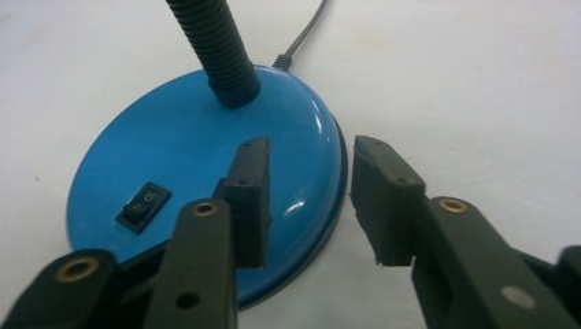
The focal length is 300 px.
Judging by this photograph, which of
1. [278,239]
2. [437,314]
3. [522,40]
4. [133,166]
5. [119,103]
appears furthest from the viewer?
[119,103]

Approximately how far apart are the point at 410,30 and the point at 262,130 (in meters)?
0.135

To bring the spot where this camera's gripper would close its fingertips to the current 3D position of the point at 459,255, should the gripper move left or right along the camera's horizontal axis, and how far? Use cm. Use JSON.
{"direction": "right", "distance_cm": 2.3}

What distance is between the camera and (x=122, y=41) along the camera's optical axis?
0.890ft

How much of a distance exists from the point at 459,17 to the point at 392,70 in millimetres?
69

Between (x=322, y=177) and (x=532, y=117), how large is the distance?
11.1cm

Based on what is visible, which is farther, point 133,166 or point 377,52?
point 377,52

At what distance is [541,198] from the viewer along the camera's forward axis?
0.398 feet

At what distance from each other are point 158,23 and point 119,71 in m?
0.069

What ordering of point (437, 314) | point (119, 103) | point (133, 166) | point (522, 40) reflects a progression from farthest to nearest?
1. point (119, 103)
2. point (522, 40)
3. point (133, 166)
4. point (437, 314)

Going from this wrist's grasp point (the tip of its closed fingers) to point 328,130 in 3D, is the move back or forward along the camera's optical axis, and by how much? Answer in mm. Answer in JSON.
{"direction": "forward", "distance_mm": 22}

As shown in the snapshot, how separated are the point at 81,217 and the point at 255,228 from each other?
3.88 inches

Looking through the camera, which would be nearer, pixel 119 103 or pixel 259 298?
pixel 259 298

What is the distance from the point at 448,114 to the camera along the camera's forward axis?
0.505 feet

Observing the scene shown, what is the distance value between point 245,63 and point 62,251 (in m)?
0.132

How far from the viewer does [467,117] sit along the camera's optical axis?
0.496ft

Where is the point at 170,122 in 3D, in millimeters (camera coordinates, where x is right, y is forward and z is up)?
(-61, 153, 21)

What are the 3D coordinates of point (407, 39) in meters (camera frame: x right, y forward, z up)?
(0.078, 0.196, 0.083)

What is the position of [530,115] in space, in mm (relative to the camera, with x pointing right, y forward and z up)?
(118, 144, 24)

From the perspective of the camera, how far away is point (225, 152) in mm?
135

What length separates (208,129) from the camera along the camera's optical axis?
0.145 metres

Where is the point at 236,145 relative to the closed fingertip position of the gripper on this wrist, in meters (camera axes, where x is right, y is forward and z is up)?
(-0.033, 0.023, 0.015)

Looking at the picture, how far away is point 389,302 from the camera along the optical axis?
10.9 cm

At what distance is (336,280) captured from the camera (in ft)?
0.386

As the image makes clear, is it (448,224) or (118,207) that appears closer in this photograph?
(448,224)

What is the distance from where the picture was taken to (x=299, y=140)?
13.2cm

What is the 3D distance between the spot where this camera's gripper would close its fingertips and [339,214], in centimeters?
2.8
